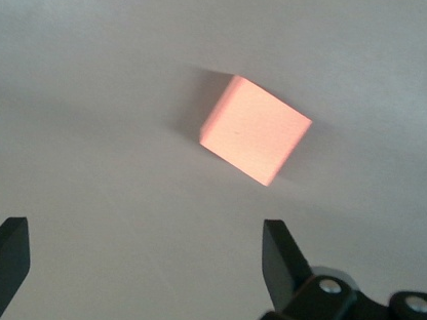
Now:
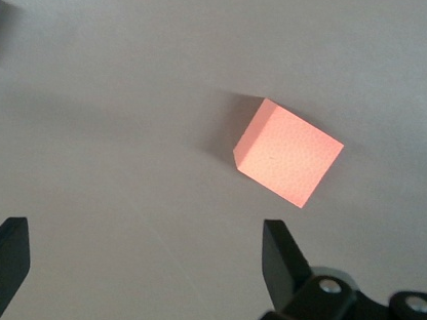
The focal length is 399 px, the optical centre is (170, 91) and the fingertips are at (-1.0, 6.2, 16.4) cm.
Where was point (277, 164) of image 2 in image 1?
[242, 139]
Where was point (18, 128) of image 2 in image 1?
out of view
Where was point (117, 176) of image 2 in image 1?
[84, 156]
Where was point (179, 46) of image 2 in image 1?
[148, 19]
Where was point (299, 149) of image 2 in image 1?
[265, 124]
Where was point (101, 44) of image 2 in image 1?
[68, 16]
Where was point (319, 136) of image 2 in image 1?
[286, 111]
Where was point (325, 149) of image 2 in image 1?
[293, 125]
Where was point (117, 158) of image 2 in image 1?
[84, 136]
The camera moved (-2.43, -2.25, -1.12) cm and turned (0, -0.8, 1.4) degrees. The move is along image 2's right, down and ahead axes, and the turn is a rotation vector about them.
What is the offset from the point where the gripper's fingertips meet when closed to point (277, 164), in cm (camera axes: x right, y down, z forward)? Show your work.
Match in image 1: (242, 139)
Lens distortion: small
With the camera's turn undone = (242, 139) rotated by (0, 0.8, -1.4) degrees = (249, 137)
Parallax in x = 249 - 277 = -28 px
Pixels from centre = 249 - 170 = 79 px
Depth = (focal length · move right - pixels from centre · move ahead) / parallax = (399 · (-2.43) - 79 · (-1.12)) / (-28) = (-969.57 - (-88.48)) / (-28) = -881.09 / (-28) = 31.5 cm
Right of the camera = (x - centre x) · depth / focal length = (277 - 170) · 31.5 / 399 = 8.4 cm
Down from the camera = (y - centre y) · depth / focal length = (164 - 91) · 31.5 / 399 = 5.8 cm
Offset = (right, down, depth) - fingertips = (8.4, 5.8, 31.5) - (-1.0, 6.2, 16.4) = (9.4, -0.4, 15.1) cm
Between the fingers? no
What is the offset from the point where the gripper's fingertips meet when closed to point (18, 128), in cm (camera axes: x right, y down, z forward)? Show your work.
Match in image 1: out of view, so can't triangulate
Depth ≈ 39.1 cm
Right of the camera = (x - centre x) · depth / focal length = (18 - 170) · 39.1 / 399 = -14.9 cm
Down from the camera = (y - centre y) · depth / focal length = (128 - 91) · 39.1 / 399 = 3.6 cm
Offset = (right, down, depth) - fingertips = (-14.9, 3.6, 39.1) - (-1.0, 6.2, 16.4) = (-13.9, -2.6, 22.7) cm
Between the fingers? no
